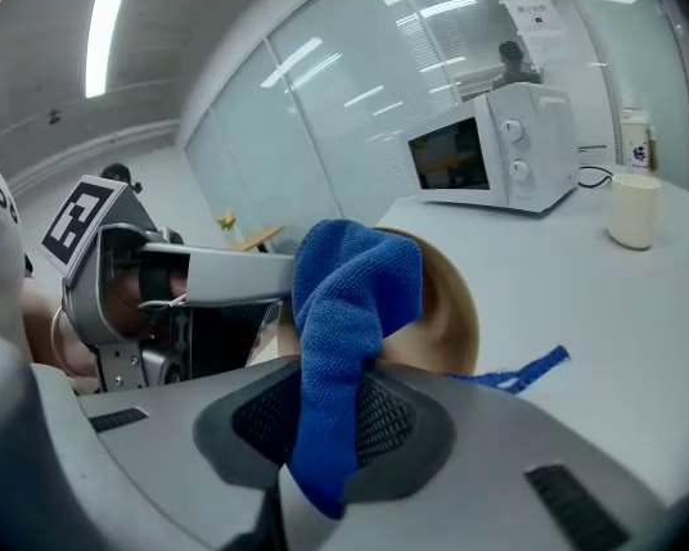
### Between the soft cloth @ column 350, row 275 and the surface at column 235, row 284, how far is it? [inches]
The straight-line distance between the surface at column 235, row 284 and the soft cloth @ column 350, row 275 is 2.3 inches.

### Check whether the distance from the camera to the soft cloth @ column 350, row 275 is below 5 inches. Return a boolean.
true

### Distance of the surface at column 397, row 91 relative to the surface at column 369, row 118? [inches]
Measured point to point, the surface at column 369, row 118 and the surface at column 397, row 91 are 10.2 inches apart.

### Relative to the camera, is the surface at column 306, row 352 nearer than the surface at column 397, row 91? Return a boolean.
true

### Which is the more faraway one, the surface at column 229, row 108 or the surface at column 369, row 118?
When the surface at column 229, row 108 and the surface at column 369, row 118 are compared by camera distance, the farther is the surface at column 229, row 108.

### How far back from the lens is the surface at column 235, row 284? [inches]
The surface at column 235, row 284 has a depth from the camera of 3.6 inches.

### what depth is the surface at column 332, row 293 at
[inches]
From where the picture was taken, the surface at column 332, row 293 is about 3.3 inches away.

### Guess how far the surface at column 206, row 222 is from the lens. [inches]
The z-distance from the camera to the surface at column 206, row 222 is 98.4 inches.

